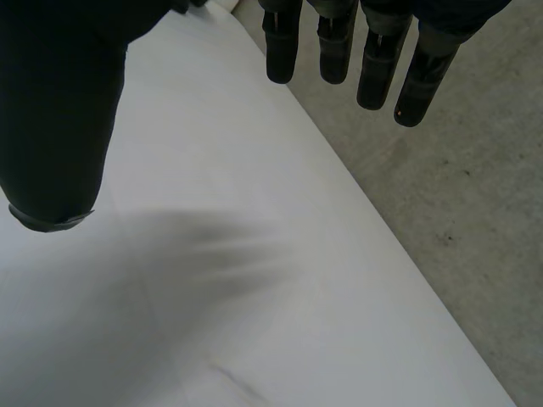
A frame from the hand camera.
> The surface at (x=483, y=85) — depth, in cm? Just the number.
56.3
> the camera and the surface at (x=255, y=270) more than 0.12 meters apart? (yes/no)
yes
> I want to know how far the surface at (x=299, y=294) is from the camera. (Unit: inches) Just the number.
12.0
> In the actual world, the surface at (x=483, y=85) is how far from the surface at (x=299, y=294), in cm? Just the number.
50.9
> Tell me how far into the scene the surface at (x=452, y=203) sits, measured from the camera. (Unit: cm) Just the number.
58.7
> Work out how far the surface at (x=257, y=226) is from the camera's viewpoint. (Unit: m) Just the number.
0.325
